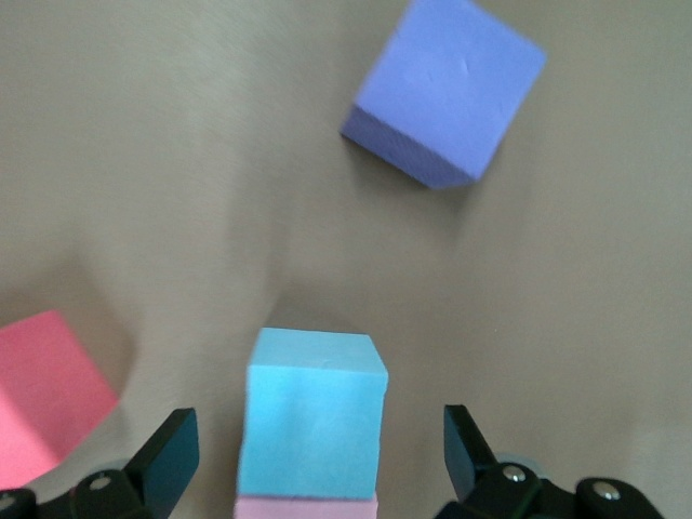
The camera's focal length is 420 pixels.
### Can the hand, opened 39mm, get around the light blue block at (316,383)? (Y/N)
N

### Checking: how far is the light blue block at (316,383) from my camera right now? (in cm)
The camera is 17.3cm from the light blue block at (316,383).

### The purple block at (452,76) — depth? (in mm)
169mm, roughly.

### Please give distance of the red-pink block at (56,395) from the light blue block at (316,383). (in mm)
Close to 118mm.

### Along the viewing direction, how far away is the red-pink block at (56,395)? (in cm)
Roughly 18.5cm from the viewpoint.

